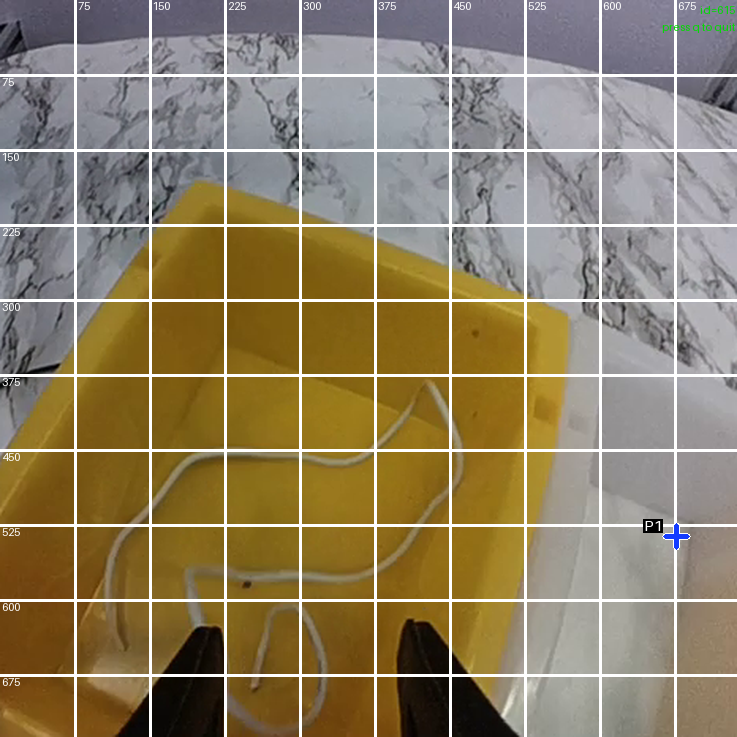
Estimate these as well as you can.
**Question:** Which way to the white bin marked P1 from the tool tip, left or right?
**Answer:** right

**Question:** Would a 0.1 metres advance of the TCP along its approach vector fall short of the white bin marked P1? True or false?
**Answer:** false

